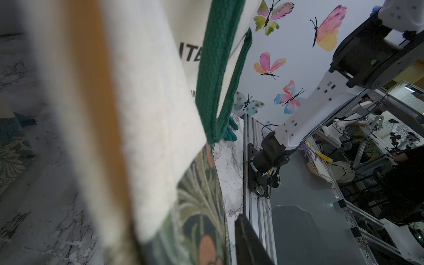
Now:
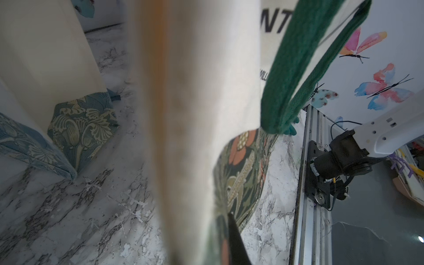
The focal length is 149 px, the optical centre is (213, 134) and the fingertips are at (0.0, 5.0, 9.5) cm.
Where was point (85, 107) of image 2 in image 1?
out of view
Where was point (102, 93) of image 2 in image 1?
[6, 119]
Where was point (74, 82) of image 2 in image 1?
out of view
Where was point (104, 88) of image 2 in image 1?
[9, 112]
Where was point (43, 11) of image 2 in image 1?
out of view
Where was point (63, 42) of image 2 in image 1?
out of view
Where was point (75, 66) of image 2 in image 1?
out of view
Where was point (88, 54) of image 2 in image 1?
out of view
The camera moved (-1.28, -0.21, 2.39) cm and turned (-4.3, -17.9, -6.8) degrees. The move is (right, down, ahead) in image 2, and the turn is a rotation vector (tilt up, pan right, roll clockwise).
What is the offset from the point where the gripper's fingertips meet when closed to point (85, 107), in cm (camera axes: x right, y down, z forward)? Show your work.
Match in image 1: out of view, so can't triangulate
Estimated depth: about 23.1 cm
Right of the camera: about -20.0 cm
Down from the camera: about -4.0 cm
From the fingertips = (right, down, depth) - fingertips = (-20.0, -4.0, 23.1) - (0.0, 5.0, 9.5) = (-20.0, -9.0, 13.6) cm
Would closing now pinch that exact spot? no
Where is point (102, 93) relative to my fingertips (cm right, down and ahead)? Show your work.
Match in image 1: (6, 119)
Lens distortion: small
With the camera's turn undone = (6, 119) rotated by (4.3, 17.9, 6.8) degrees = (104, 98)
Parallax in y = 98 - 93 = 5 px, too small to triangulate
Estimated depth: about 23.9 cm
Right of the camera: about -18.0 cm
Down from the camera: about -6.3 cm
From the fingertips = (right, down, depth) - fingertips = (-18.0, -6.3, 23.9) - (0.0, 5.0, 9.5) = (-18.0, -11.3, 14.4) cm
Would closing now pinch that exact spot? no
